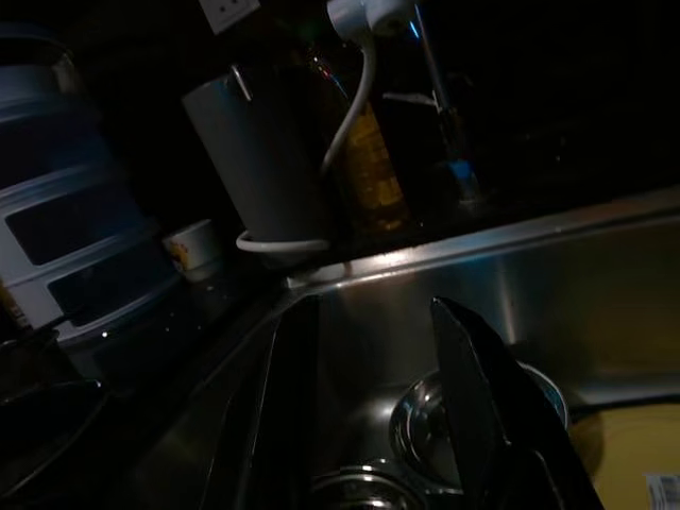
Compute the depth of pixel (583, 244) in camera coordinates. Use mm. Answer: About 380 millimeters
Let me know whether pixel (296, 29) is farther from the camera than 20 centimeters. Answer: Yes
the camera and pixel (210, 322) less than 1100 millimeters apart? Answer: Yes
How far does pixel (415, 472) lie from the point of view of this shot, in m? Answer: About 0.379 meters
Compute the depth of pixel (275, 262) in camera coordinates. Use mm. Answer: About 526 millimeters
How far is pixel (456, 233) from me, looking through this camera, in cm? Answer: About 45.2 centimeters
